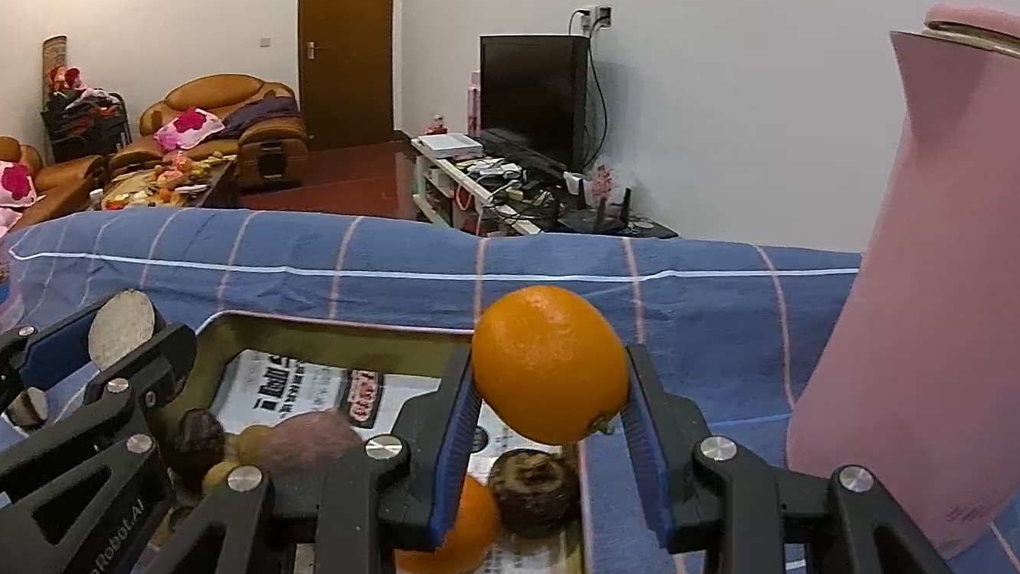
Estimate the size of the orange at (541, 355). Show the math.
Actual span: about 3.8 cm
Edges: (494, 303), (604, 425)
Apparent span = sqrt((604 - 494)^2 + (425 - 303)^2) = 164 px
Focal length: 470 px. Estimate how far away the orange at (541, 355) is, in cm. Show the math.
Depth = focal length * actual span / apparent span = 470 * 3.8 / 164 = 10.9 cm
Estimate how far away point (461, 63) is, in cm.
272.6
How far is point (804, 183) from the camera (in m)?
0.969
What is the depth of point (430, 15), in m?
3.161
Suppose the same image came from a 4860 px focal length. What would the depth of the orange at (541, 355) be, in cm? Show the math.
Depth = focal length * actual span / apparent span = 4860 * 3.8 / 164 = 112.6 cm
